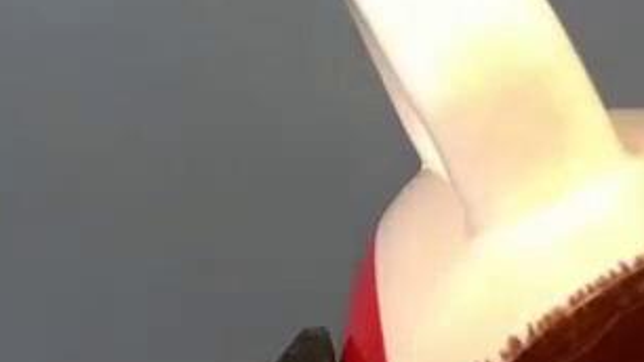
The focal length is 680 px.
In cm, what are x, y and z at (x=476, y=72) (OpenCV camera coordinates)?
(1.6, -1.1, 7.3)

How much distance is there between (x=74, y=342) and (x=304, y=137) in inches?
4.32

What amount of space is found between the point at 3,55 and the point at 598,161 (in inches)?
8.33

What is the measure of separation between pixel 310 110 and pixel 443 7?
176 millimetres

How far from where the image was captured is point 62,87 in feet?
0.764

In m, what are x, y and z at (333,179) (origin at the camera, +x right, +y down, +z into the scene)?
(0.004, 0.000, 0.251)

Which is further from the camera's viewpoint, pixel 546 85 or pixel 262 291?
pixel 262 291

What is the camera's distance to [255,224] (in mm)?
246

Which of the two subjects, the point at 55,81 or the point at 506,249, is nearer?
the point at 506,249

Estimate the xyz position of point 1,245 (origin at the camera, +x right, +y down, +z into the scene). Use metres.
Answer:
(-0.111, 0.022, 0.229)

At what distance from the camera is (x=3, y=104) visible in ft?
0.752

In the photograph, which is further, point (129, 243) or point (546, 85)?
point (129, 243)

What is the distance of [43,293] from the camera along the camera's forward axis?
0.761 ft

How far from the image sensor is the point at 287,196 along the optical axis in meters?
0.248

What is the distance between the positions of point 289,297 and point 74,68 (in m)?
0.110

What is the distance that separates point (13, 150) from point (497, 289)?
0.672ft

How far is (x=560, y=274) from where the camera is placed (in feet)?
0.208

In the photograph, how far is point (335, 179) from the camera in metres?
0.251

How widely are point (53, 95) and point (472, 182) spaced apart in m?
0.193

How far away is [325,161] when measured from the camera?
0.251m

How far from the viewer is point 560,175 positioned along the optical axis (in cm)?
7.3
